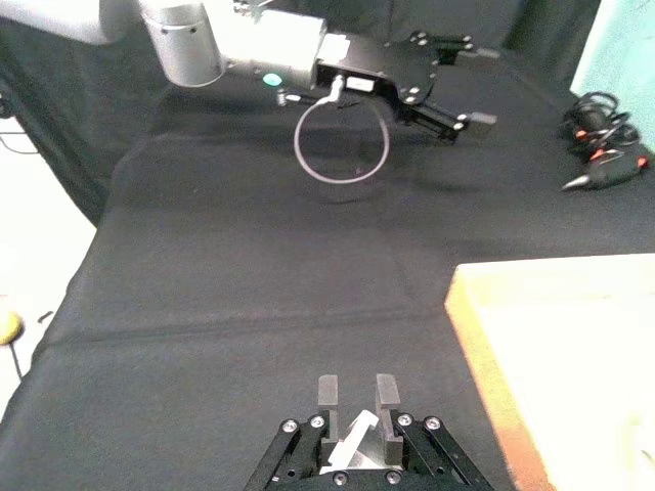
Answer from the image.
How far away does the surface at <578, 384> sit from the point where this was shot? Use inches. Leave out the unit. 9.9
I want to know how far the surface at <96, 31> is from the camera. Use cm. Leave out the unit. 32.8
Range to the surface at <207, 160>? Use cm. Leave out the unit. 42.4
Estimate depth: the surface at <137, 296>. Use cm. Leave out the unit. 29.1
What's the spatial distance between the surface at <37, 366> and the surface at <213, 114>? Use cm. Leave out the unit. 34.9
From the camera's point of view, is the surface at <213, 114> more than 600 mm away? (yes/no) no
